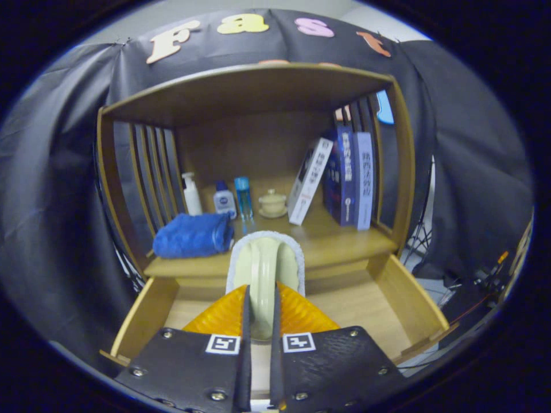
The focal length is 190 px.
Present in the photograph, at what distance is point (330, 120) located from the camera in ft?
1.84

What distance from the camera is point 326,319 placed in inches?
3.27

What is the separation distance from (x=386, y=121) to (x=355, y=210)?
0.57 m

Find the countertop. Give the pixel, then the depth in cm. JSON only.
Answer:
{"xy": [345, 244], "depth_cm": 36.5}

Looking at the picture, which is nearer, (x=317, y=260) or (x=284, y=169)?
(x=317, y=260)

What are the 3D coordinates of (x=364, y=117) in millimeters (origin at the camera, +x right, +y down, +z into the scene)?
(216, -247, 366)

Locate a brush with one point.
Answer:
[264,260]

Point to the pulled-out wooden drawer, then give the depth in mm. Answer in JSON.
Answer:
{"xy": [144, 318], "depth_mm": 215}

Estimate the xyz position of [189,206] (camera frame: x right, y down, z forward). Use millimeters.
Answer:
(-258, -1, 522)

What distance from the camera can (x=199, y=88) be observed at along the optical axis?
0.830 feet

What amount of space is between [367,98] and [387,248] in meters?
0.38

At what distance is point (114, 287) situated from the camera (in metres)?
0.49

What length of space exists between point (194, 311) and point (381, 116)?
3.283ft

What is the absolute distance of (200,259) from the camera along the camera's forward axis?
0.34 m

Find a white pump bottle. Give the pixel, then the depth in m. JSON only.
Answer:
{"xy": [190, 193], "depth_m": 0.508}

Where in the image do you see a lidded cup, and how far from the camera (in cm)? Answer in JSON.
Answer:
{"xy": [272, 203], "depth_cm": 52.1}

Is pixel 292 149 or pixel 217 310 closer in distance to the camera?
pixel 217 310

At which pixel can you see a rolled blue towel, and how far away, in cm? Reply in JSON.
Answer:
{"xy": [193, 235], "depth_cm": 34.6}

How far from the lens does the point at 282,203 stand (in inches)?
20.99

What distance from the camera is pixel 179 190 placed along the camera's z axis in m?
0.52

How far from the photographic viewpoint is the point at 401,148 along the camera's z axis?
273mm

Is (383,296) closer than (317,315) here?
No

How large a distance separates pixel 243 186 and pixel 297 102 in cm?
31.2
